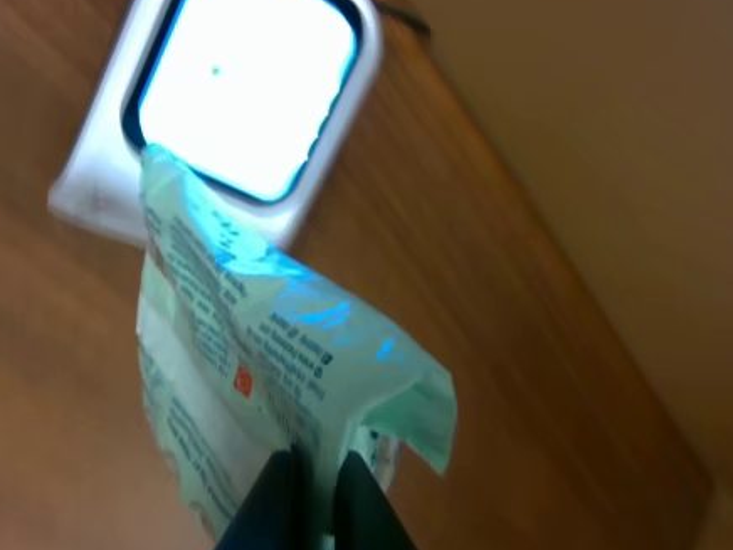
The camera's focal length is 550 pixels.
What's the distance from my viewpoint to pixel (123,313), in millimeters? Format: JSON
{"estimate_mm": 240}

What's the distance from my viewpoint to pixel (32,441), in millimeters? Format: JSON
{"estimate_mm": 220}

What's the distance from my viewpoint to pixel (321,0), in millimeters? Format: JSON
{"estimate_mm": 192}

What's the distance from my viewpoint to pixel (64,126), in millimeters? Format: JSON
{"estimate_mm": 219}

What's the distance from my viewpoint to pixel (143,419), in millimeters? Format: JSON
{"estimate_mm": 249}

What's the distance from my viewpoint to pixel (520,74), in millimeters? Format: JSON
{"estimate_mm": 327}

